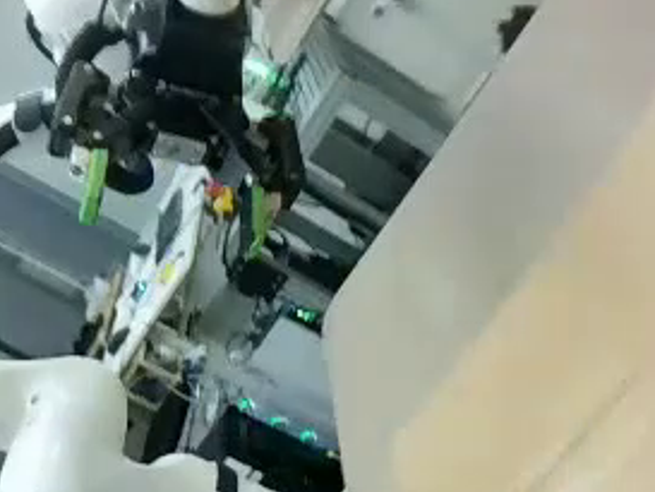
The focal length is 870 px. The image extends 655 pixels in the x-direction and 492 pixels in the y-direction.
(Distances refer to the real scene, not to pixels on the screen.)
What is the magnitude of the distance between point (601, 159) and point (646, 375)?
33.0cm

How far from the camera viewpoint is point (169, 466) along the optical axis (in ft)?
2.590

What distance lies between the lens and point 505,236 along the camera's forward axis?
2.305 ft

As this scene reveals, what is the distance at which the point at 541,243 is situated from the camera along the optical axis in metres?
0.648

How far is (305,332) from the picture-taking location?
2.431 metres

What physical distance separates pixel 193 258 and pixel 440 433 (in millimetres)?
1801

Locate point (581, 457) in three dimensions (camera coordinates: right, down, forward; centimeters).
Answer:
(10.6, 8.5, 34.0)

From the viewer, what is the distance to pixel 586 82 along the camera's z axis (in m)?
0.704

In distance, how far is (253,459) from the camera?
2136 millimetres

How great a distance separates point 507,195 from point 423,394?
183 mm

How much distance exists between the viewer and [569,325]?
395 millimetres

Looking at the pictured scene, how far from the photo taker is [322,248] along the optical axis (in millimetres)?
2684

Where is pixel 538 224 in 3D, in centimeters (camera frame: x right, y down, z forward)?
(16.5, -1.7, 66.5)

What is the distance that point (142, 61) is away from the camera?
50.1 centimetres

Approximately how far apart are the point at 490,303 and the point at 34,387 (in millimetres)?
443

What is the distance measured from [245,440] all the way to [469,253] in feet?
5.076

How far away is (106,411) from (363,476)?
10.70 inches

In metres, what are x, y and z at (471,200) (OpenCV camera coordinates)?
(0.132, -0.042, 0.791)
